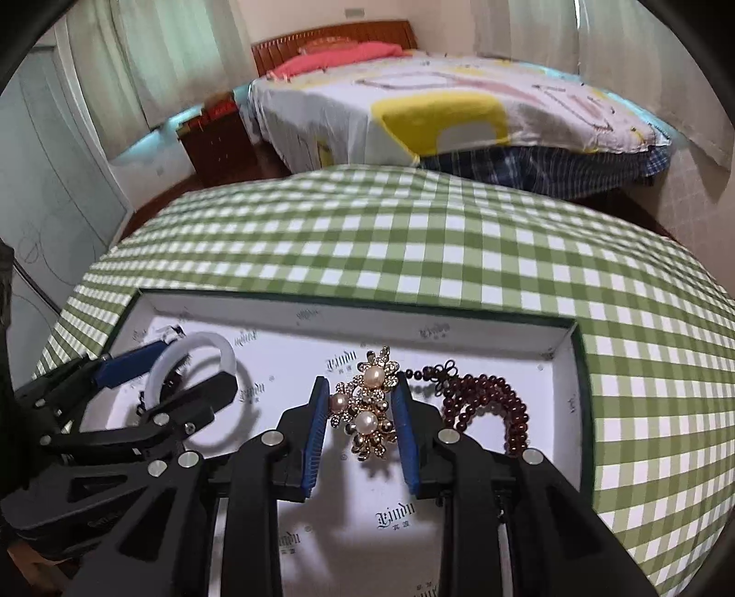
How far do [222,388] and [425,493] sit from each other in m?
0.103

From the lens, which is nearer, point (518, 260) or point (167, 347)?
point (167, 347)

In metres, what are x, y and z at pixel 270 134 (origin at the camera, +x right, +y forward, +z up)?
(-0.465, 1.219, 0.959)

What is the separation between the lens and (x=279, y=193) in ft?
0.993

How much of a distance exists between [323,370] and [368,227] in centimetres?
12.4

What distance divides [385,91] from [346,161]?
142 mm

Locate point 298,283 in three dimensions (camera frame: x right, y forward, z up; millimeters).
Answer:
(-45, 211, 25)

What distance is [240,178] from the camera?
164.0 centimetres

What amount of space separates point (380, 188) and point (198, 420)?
272mm

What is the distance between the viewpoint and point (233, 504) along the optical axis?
4.9 centimetres

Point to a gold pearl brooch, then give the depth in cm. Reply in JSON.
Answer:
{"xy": [368, 409], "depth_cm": 11.8}

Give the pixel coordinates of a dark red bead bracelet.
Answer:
(487,400)

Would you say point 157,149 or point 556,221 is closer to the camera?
point 556,221

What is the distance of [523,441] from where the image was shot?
10.8 centimetres

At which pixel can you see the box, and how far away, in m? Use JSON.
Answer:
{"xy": [459, 329], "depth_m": 0.138}

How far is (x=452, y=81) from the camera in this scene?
0.386m

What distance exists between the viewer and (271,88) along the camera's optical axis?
37.51 inches

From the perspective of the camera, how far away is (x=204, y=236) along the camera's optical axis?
0.934 ft

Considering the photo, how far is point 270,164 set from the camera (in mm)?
1666

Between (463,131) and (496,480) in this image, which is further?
(463,131)
